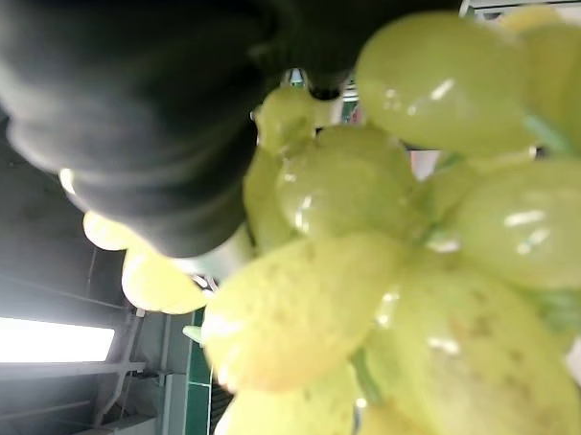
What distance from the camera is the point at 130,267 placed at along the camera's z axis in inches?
3.59

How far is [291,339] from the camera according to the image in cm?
5.3

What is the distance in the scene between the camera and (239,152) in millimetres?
61

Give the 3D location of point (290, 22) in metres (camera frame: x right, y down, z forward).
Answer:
(0.000, -0.035, 0.057)

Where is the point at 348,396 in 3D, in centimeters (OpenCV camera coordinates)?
(1.1, 3.5, 5.9)

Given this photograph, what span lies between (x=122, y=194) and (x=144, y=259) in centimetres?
4.1

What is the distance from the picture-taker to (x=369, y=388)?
59mm

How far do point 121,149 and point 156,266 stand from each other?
5.0 cm

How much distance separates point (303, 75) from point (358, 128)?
1.8 centimetres

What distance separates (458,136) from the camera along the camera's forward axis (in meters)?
0.06

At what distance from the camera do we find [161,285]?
0.09 m

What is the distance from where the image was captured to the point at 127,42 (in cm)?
4.2

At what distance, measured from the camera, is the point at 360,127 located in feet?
0.22

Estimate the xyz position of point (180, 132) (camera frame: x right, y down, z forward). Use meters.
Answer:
(-0.018, -0.014, 0.050)

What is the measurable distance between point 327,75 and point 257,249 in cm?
4.3

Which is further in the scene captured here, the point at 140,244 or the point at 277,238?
the point at 140,244

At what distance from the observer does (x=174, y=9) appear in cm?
4.4

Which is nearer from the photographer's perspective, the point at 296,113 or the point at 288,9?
the point at 288,9

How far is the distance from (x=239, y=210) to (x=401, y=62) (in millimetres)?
42

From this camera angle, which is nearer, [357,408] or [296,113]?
[357,408]
